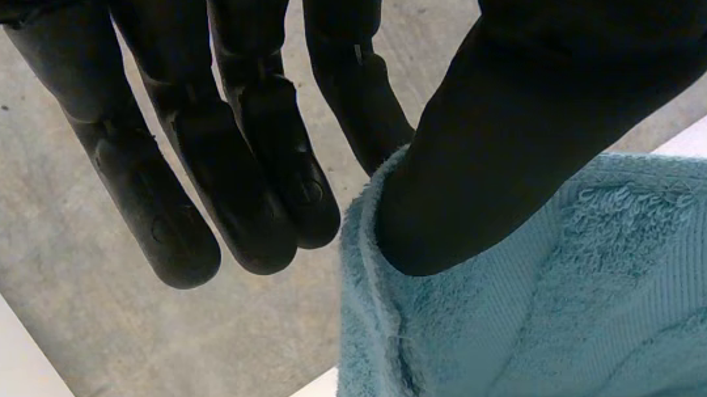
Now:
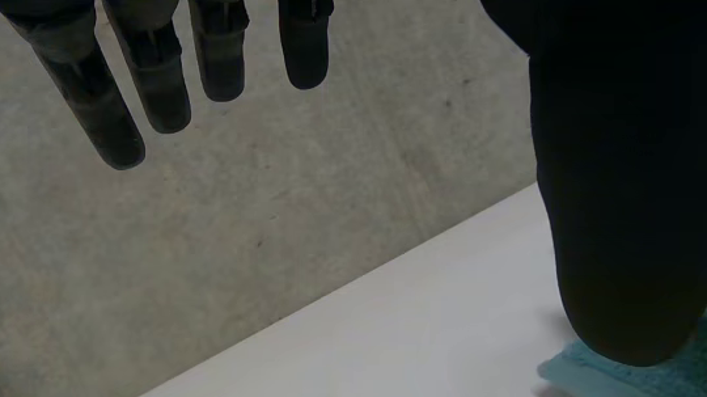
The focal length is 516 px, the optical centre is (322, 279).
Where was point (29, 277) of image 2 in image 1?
[127, 320]
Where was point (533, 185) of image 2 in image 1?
hidden
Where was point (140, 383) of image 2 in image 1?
out of view
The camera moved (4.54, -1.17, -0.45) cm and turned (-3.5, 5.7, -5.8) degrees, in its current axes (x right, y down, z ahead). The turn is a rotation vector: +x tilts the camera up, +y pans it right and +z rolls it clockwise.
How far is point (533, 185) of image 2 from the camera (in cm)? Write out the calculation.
In image 1: hidden, so can't triangulate
Depth ≈ 71.8 cm
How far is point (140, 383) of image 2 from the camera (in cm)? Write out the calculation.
In image 1: out of view, so can't triangulate
Depth ≈ 64.4 cm
